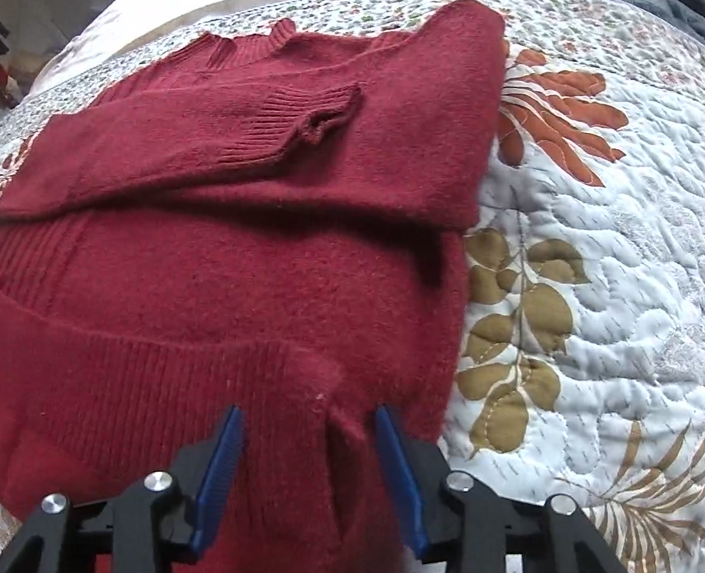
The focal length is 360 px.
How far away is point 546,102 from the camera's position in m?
0.17

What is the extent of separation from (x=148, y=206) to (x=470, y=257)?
0.631 ft

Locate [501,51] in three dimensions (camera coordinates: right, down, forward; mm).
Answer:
(90, -138, 166)

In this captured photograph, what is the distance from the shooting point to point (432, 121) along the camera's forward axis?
0.15 meters

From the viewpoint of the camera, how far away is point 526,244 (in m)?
0.15

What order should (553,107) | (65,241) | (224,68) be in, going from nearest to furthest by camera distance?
(553,107)
(65,241)
(224,68)

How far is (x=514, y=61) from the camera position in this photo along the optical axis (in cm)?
19.3

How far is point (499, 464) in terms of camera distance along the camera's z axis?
0.364ft

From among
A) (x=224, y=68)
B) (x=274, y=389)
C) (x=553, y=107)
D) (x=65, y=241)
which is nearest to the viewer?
(x=274, y=389)

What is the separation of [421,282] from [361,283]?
23 millimetres

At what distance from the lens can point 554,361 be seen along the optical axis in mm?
124

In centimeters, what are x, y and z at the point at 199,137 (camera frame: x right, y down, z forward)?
(-9.8, -10.2, 21.3)

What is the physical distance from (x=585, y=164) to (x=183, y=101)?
28.6cm

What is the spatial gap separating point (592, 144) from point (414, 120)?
10.6 cm

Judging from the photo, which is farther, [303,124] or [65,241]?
[65,241]

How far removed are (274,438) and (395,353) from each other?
52 mm

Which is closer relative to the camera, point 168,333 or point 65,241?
point 168,333

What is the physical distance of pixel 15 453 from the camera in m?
0.13

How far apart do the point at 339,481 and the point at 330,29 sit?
1.207ft

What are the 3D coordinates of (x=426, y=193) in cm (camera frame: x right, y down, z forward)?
(3.0, -3.7, 14.0)

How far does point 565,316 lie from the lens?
0.421 feet

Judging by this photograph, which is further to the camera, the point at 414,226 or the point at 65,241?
the point at 65,241

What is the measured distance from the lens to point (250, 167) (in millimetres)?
186
